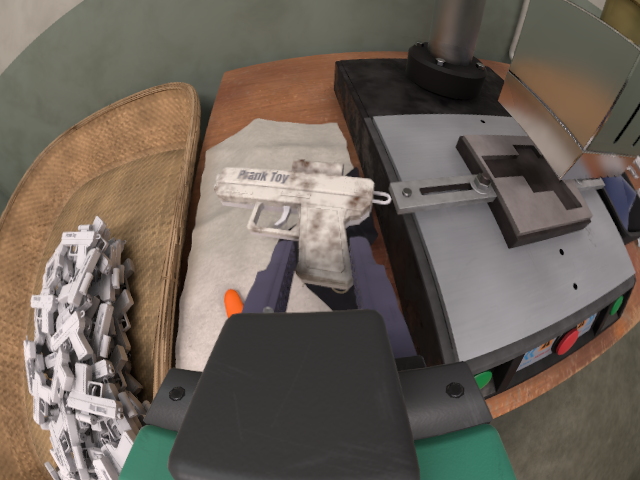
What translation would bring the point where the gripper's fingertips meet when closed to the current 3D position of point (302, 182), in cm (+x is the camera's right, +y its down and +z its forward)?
(-1.4, -4.9, 2.5)

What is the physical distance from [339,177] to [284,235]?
5.9 centimetres

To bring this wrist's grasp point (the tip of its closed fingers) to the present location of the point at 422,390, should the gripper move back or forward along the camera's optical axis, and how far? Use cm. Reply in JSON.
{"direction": "back", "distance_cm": 11.7}

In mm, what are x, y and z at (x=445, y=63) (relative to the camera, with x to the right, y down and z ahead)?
(199, -280, 328)

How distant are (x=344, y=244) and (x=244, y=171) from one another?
10.2cm

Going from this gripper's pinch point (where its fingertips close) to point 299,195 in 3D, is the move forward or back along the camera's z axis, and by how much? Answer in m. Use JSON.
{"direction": "forward", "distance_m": 0.020}

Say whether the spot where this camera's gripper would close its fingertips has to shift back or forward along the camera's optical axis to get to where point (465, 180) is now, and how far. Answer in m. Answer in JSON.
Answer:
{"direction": "forward", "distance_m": 0.074}

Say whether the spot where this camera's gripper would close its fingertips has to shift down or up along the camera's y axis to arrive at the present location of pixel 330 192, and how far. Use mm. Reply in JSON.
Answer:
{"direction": "up", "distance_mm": 41}

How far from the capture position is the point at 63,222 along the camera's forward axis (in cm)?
62.8

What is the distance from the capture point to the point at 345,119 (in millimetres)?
437

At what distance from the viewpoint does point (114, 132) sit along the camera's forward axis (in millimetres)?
636

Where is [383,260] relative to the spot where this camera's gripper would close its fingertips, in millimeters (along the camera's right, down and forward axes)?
(75, 18, 146)

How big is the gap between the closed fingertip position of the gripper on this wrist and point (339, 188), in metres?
0.05

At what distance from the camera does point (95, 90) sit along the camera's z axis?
1.791 feet

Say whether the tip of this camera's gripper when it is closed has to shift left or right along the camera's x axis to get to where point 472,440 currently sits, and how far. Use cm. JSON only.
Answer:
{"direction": "right", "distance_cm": 2.9}

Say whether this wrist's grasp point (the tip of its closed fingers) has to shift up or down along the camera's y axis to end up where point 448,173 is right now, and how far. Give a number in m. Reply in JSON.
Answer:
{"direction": "up", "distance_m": 0.082}

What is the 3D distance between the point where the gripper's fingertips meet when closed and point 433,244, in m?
0.12

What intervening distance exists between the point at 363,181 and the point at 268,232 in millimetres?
77

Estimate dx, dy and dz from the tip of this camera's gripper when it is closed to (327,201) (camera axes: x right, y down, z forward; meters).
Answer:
(0.004, -0.034, 0.017)

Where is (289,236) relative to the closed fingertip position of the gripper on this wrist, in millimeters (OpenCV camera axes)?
(-22, -9, 14)
